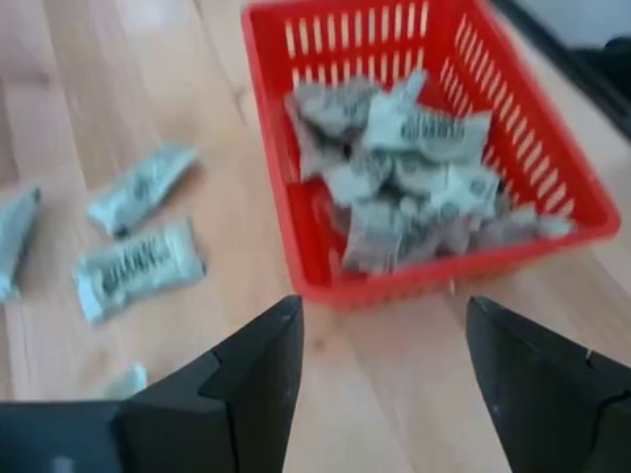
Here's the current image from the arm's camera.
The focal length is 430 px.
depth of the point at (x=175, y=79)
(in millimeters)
Around 261 millimeters.
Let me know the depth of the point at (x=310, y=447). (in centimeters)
Looks like 16.1 centimeters.
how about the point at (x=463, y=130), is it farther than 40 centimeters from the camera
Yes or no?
No.
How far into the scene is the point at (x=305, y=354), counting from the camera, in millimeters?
Roughly 178 millimeters from the viewpoint.
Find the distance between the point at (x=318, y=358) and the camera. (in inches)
Close to 7.0 inches.
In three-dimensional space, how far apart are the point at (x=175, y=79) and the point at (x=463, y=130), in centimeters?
Around 17.3 centimeters, point to point.
